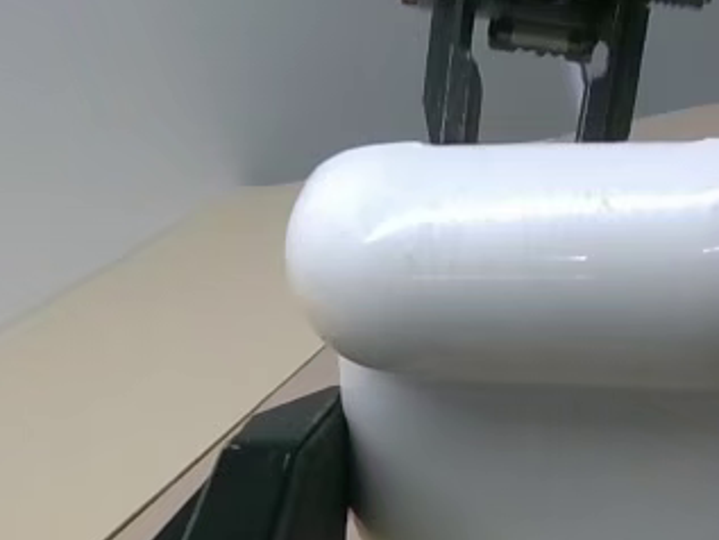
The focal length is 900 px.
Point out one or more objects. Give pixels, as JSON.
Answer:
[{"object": "white case", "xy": [581, 391]}]

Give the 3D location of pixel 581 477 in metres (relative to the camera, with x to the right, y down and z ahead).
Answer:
(0.022, 0.020, 0.085)

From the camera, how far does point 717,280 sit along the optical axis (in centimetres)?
6.7

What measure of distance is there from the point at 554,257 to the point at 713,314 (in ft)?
0.044

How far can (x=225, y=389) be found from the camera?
485 millimetres

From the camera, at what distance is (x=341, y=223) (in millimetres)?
77

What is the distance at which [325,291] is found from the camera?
7.7 centimetres

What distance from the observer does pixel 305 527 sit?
0.255 ft

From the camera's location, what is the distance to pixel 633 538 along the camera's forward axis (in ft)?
0.277

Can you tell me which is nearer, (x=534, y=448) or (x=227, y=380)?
(x=534, y=448)

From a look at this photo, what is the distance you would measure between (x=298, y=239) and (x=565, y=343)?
25 mm

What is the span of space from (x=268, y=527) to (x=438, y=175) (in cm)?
3.2

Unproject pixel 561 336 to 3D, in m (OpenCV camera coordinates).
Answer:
(0.017, 0.005, 0.072)

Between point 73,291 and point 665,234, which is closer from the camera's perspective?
point 665,234

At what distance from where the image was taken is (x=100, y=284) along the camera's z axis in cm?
80.1

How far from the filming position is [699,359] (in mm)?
70

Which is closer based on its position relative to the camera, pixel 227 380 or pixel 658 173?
pixel 658 173
